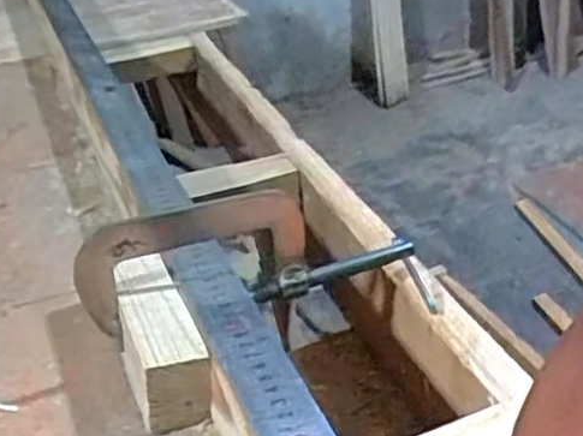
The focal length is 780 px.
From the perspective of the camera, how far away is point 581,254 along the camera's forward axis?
1.891 meters

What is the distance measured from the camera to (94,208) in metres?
0.691

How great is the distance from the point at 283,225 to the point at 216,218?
4.5 centimetres

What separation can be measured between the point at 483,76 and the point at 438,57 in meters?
0.179

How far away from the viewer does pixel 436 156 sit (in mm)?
2282

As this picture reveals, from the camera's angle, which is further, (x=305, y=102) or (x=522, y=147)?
(x=305, y=102)

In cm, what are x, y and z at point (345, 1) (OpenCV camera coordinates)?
(17.5, -70.0, 251.5)

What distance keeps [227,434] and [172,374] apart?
46 millimetres

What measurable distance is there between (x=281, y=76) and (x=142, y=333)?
2.354 m

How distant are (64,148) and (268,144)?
0.213 meters

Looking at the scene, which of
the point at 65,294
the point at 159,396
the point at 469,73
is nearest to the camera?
the point at 159,396

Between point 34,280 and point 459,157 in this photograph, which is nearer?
point 34,280

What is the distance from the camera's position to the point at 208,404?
1.524 feet

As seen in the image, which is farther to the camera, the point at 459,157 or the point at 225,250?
the point at 459,157

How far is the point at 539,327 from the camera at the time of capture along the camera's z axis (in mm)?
1672

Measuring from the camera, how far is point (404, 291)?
57.5cm

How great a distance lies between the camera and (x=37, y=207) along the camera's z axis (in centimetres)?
71.2

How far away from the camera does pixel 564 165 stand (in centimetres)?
214.9

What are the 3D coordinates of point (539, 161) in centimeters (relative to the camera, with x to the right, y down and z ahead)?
(69.1, -15.8, 217.4)

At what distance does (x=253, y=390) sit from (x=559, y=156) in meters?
1.936

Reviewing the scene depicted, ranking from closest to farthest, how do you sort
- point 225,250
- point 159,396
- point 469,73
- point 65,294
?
1. point 159,396
2. point 225,250
3. point 65,294
4. point 469,73

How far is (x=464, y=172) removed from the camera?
7.146 feet

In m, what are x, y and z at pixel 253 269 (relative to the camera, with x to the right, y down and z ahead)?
(-0.026, 0.034, 0.525)
